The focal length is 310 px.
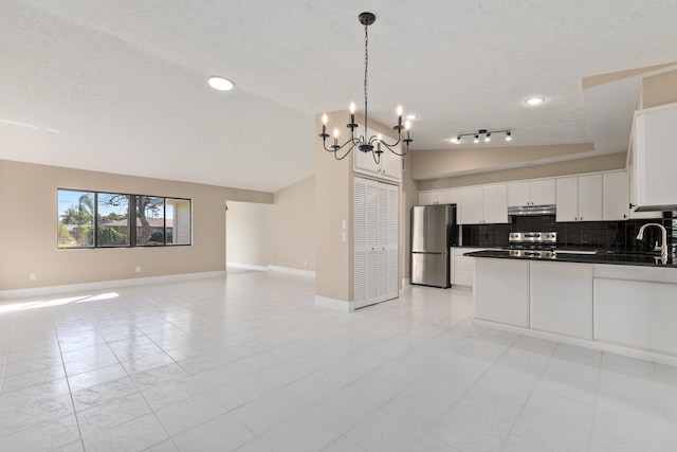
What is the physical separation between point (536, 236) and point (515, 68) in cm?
398

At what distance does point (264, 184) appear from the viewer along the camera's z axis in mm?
8672

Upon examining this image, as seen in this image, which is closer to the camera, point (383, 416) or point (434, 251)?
point (383, 416)

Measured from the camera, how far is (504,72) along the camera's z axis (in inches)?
119

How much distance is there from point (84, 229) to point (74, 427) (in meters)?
5.79

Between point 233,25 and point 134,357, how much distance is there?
3079 millimetres

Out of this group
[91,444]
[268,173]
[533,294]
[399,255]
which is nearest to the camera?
[91,444]

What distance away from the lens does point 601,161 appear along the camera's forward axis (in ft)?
17.2

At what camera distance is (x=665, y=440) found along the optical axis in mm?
1749

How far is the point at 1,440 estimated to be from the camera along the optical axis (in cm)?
175

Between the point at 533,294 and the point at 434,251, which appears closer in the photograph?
the point at 533,294

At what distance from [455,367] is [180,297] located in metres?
4.72

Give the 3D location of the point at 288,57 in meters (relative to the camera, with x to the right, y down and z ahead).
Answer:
(-0.49, -1.62, 3.02)

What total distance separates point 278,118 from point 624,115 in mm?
4560

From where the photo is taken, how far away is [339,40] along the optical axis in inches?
105

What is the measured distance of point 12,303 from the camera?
5066 mm

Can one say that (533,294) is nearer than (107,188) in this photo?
Yes

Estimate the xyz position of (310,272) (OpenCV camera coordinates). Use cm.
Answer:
(-75, 125, 838)

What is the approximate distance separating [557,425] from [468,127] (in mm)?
3977

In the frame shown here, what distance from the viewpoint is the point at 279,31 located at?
8.54 ft

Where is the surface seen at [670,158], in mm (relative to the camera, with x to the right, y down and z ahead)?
(2879, -588, 2713)

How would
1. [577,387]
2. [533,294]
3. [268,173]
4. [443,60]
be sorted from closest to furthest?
[577,387]
[443,60]
[533,294]
[268,173]

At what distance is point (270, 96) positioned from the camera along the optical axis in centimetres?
411
